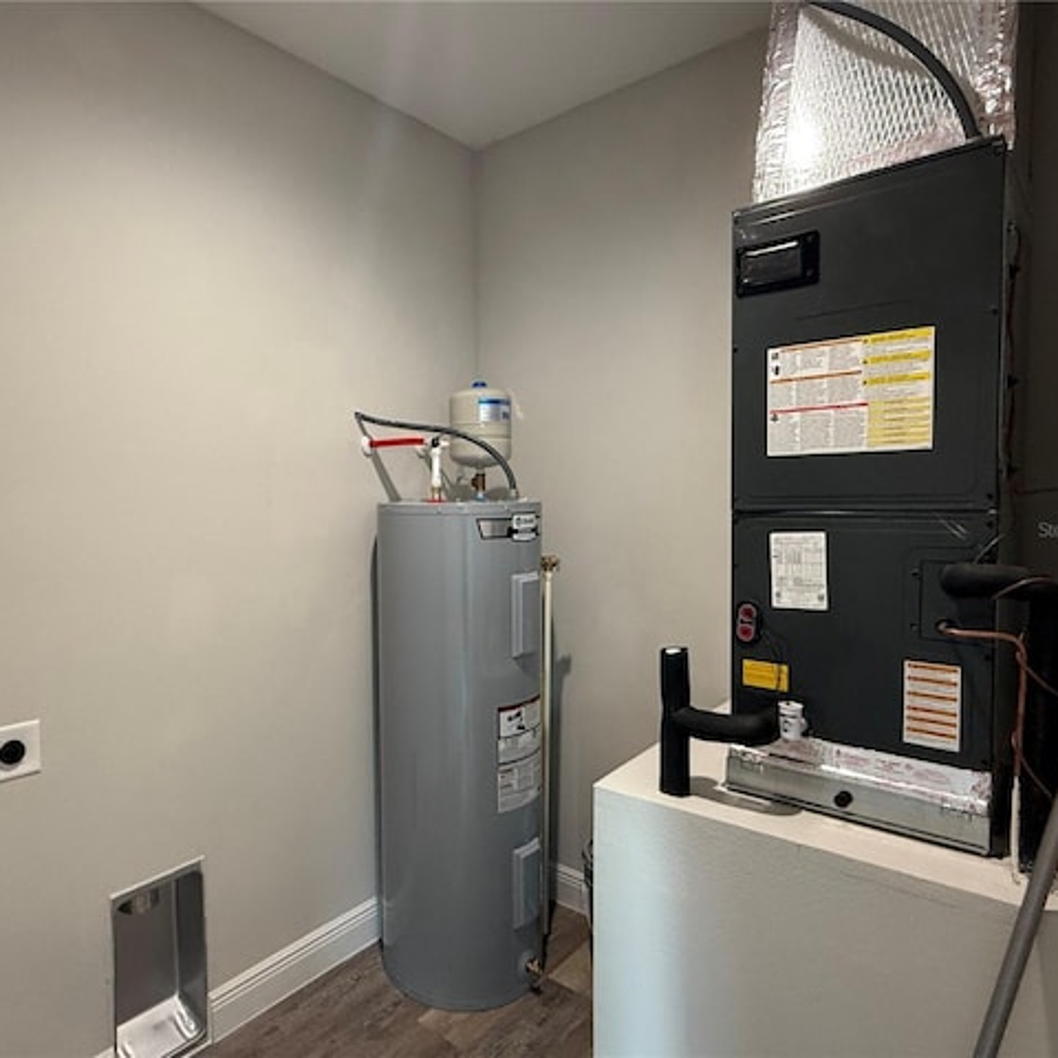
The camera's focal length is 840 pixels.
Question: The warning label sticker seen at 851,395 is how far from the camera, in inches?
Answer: 64.1 inches

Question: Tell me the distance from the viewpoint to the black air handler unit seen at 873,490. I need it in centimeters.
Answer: 161.0 centimeters

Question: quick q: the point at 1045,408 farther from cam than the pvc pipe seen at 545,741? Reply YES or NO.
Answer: NO

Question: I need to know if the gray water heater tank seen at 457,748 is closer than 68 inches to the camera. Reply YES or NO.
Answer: NO

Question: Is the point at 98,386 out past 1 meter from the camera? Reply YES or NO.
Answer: YES

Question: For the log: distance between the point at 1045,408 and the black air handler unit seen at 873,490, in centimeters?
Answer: 73.3 centimeters

